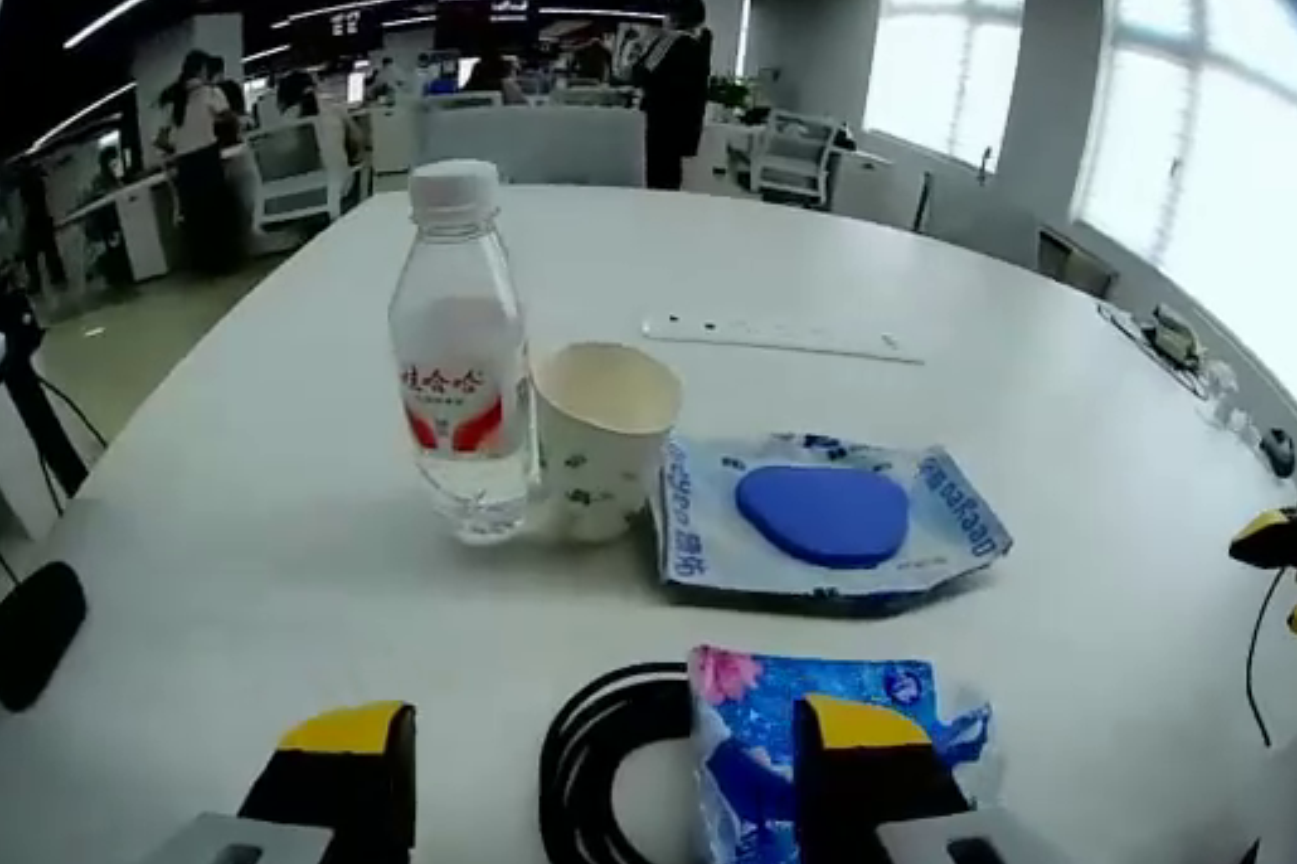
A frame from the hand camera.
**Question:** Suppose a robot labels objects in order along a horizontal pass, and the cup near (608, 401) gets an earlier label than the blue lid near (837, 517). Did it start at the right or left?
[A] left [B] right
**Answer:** A

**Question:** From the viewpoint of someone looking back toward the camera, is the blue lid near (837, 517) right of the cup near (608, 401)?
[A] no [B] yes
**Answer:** A

